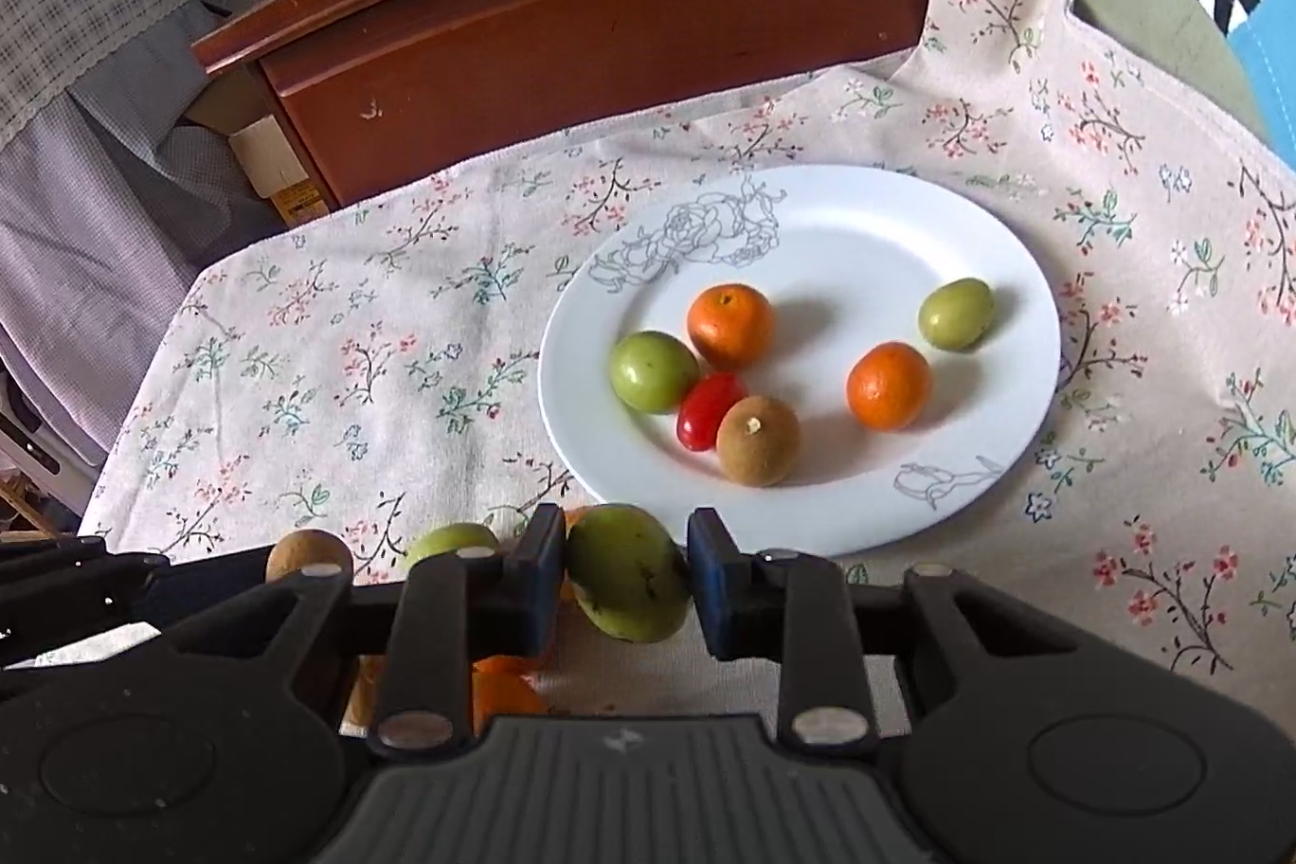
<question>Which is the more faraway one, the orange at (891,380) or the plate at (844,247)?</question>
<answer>The plate</answer>
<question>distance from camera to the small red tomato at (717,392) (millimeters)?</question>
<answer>240 mm</answer>
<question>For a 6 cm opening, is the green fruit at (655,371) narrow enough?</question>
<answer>Yep</answer>
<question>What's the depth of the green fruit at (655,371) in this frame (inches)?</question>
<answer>10 in</answer>
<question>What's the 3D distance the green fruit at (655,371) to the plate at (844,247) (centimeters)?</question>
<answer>11 cm</answer>
